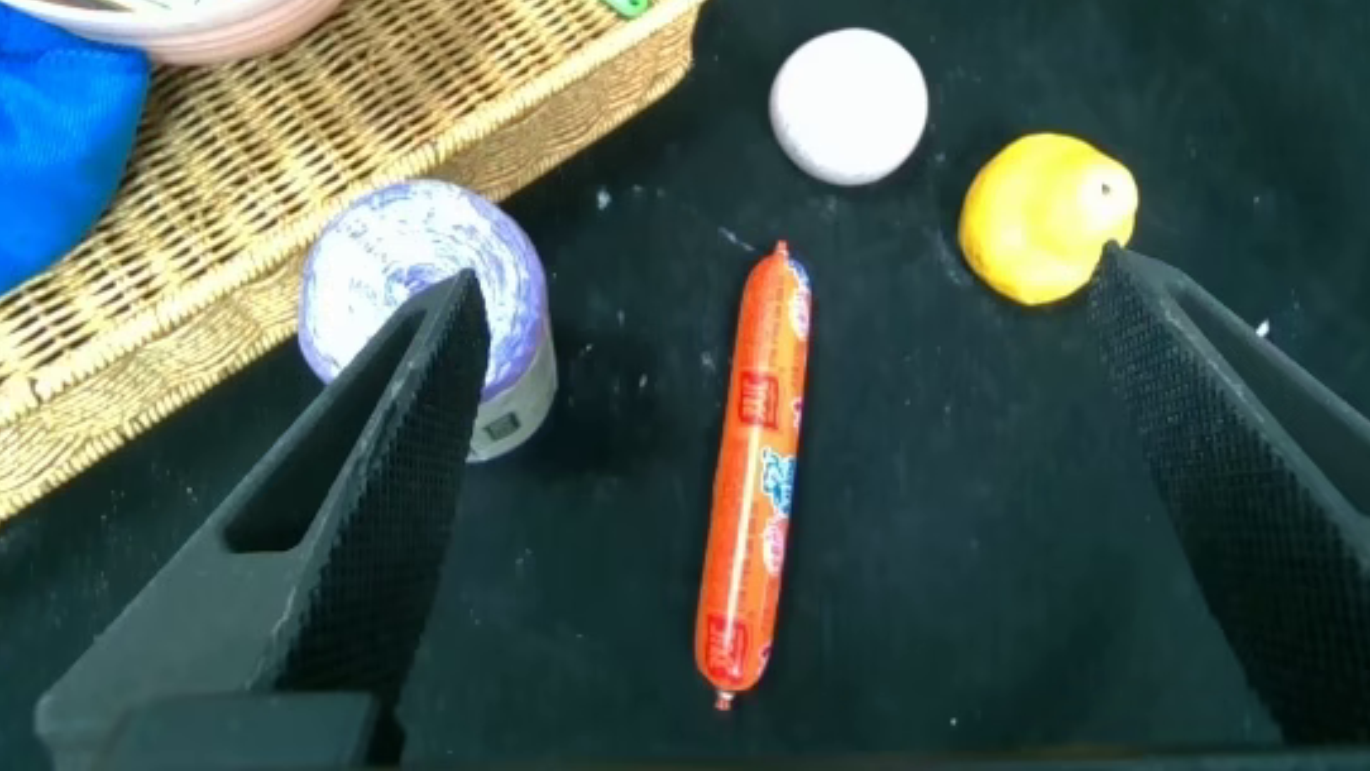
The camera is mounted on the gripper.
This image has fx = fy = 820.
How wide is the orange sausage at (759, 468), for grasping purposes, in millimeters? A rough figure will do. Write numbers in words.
twenty-nine millimetres
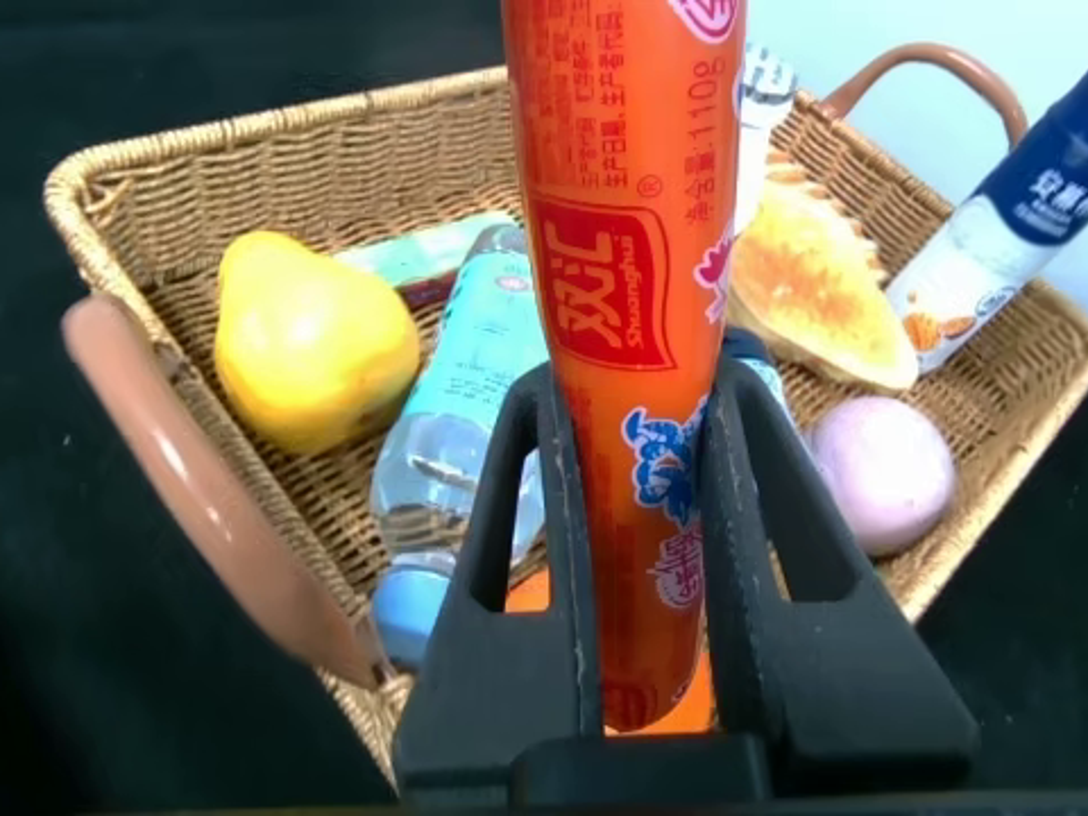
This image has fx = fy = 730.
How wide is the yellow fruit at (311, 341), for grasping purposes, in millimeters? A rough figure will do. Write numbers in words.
sixty-six millimetres
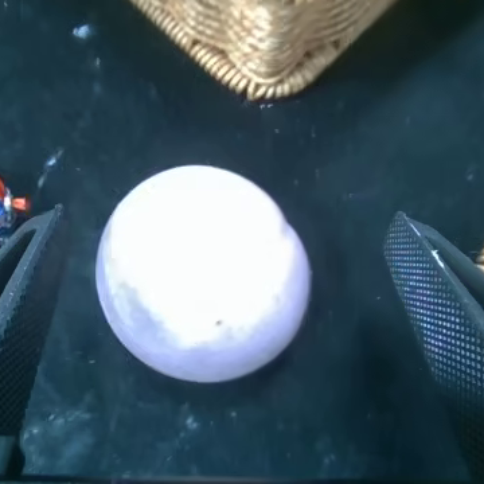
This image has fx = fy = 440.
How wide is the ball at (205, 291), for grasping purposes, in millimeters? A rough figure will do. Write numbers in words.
sixty-six millimetres
